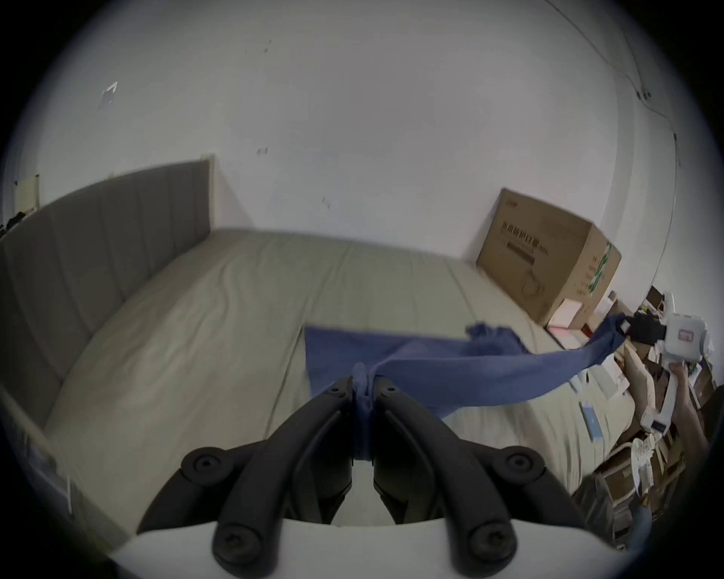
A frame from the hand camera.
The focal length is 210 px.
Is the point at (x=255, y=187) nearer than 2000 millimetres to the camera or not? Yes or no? yes
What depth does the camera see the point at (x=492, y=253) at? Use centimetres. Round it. 106
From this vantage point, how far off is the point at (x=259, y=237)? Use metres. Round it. 0.87
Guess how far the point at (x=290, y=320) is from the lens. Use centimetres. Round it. 48
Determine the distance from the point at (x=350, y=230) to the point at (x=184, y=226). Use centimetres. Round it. 76
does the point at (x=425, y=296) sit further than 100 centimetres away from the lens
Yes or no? no
